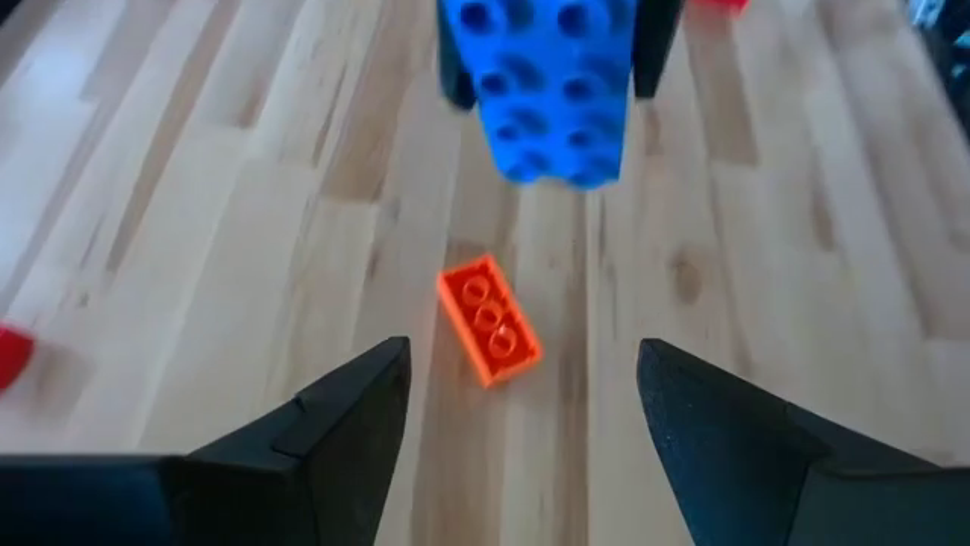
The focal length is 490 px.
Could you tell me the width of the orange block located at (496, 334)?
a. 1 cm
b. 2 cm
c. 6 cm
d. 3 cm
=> d. 3 cm
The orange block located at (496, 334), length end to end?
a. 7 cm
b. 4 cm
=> a. 7 cm
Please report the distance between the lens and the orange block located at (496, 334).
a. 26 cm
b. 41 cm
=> a. 26 cm
